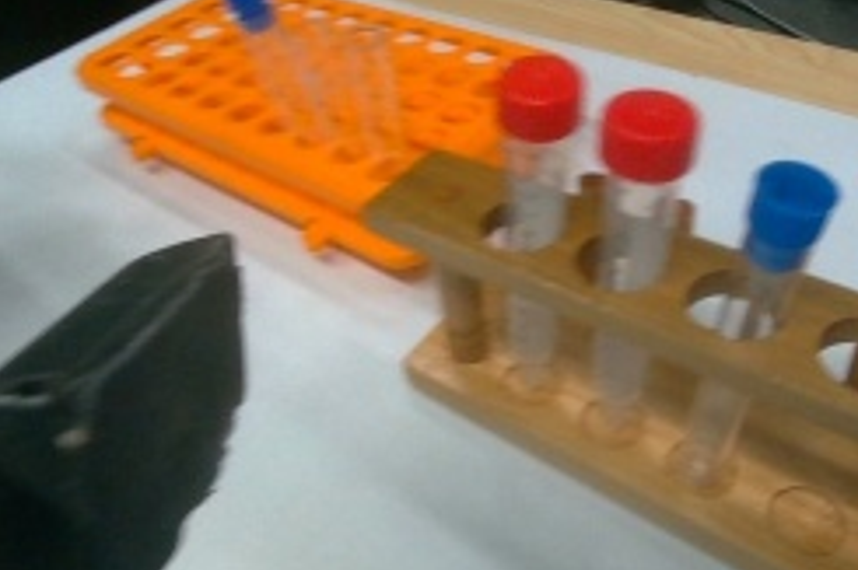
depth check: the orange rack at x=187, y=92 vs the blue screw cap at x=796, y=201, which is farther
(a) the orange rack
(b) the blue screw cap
a
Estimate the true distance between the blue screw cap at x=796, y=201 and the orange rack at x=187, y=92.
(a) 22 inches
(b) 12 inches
b
